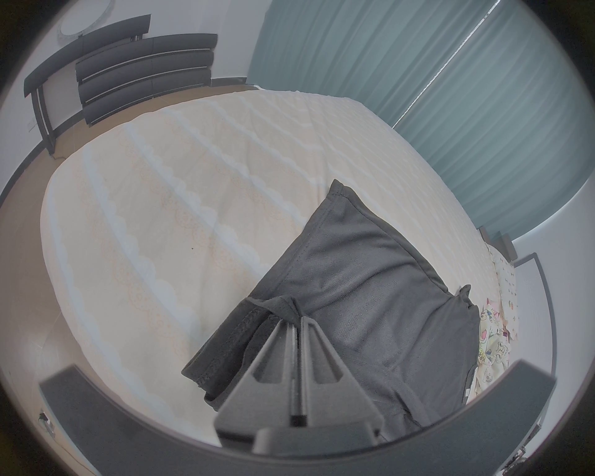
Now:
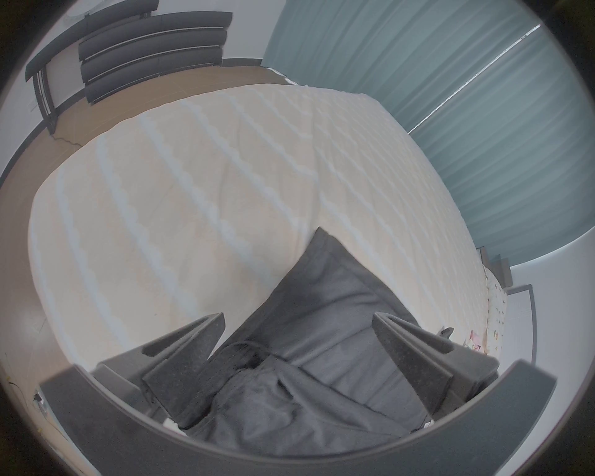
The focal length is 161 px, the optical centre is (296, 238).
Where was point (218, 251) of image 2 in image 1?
[252, 196]
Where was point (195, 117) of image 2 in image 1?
[215, 110]
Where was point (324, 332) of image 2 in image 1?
[358, 263]
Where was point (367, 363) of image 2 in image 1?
[402, 302]
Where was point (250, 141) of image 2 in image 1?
[263, 127]
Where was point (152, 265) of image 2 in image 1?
[191, 206]
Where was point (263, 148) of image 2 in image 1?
[275, 132]
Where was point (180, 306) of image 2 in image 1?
[219, 239]
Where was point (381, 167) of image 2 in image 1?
[373, 150]
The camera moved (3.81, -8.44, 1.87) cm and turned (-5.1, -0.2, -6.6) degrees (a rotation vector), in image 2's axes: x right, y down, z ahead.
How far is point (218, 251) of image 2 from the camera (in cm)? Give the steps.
Match in image 1: (252, 196)
Lens distortion: small
With the camera's turn undone = (252, 196) rotated by (5.1, 0.2, 6.6) degrees = (257, 175)
Disparity in y = 175 − 251 = -76 px
Pixels from centre = 175 − 238 = -63 px
Depth = (focal length × move down − pixels from centre × move ahead) ÷ disparity = (161 × (-8.44) − (-63) × 1.87) ÷ (-76) = (-1358.84 − (-117.81)) ÷ (-76) = -1241.03 ÷ (-76) = 16.3 cm
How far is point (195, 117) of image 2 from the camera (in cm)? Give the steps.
Match in image 1: (215, 110)
Lens distortion: too large to triangulate
Depth by eye ≈ 19.2 cm
